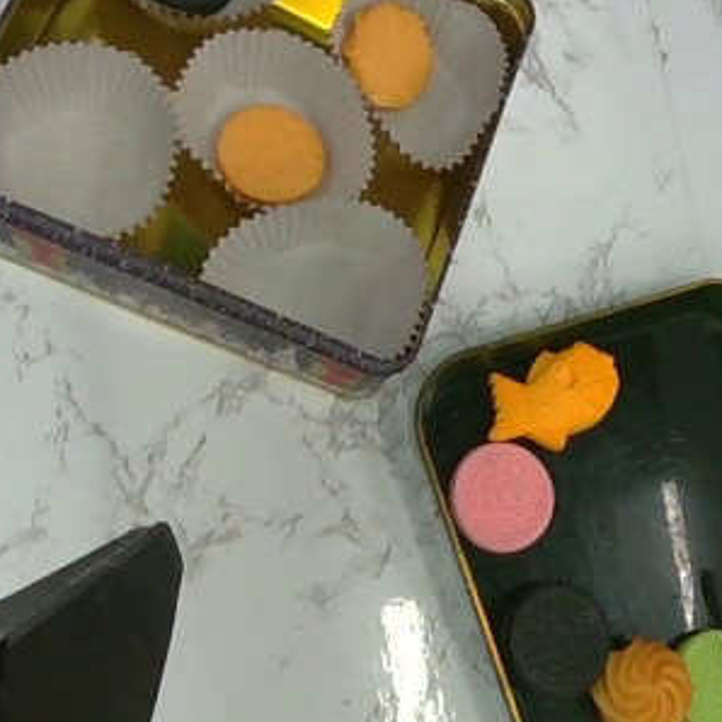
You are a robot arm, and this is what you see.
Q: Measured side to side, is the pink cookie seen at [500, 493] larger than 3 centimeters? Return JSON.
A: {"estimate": true}
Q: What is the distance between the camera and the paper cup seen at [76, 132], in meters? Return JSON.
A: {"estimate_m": 0.345}
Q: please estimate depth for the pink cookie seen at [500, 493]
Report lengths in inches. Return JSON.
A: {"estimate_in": 15.1}
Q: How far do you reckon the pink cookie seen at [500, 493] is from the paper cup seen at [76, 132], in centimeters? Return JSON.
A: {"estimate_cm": 21.0}
